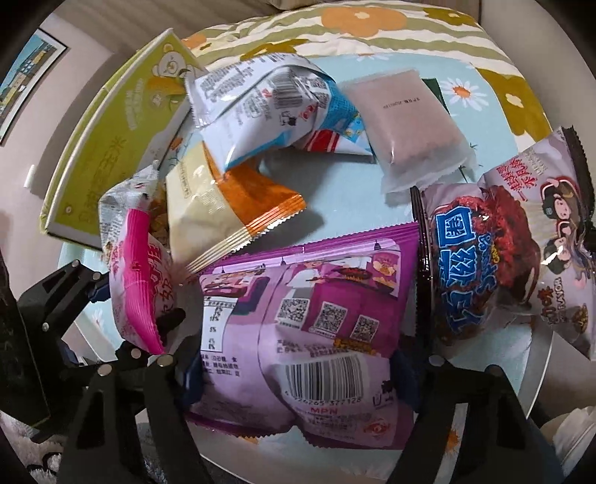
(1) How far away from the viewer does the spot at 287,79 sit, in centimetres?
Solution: Its depth is about 10cm.
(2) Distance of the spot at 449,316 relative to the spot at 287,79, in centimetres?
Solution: My estimate is 15cm.
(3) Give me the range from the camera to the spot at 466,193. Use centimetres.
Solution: 9cm or so.
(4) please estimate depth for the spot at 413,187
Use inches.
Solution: That's 5in.
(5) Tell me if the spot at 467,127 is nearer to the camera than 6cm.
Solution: No.
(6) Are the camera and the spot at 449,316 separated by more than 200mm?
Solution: No.
